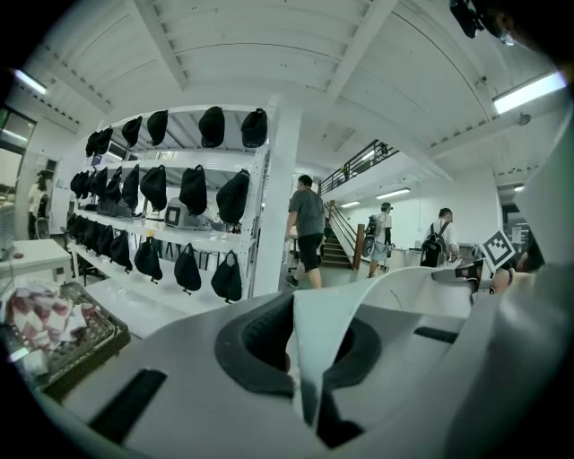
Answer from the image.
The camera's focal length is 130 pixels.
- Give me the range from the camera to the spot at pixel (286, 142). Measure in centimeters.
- 117.8 centimeters.
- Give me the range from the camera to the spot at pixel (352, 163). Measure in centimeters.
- 450.7 centimeters.
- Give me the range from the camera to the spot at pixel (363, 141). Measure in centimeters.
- 487.1 centimeters.
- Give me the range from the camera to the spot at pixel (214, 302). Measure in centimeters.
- 72.9 centimeters.
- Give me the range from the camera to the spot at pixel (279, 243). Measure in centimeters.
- 118.2 centimeters.
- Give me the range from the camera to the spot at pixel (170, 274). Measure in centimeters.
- 88.5 centimeters.
